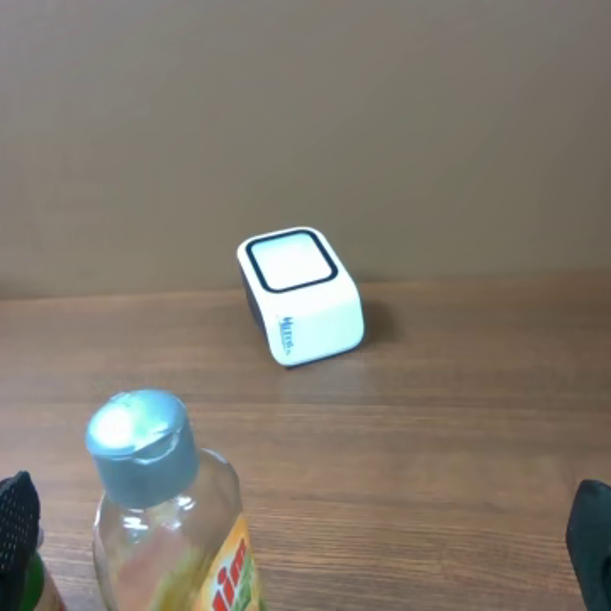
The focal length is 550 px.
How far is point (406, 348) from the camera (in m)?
0.50
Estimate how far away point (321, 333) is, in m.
0.49
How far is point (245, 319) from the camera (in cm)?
59.1
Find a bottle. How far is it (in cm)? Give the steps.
Location: (175, 566)
Opposite edges: (95, 518), (238, 492)
Size in pixels = sqrt((238 - 95)^2 + (518 - 492)^2) = 145 px
Real size ≈ 4.9 cm
Distance = focal length * real size / size in pixels = 550 * 4.9 / 145 = 18.6 cm
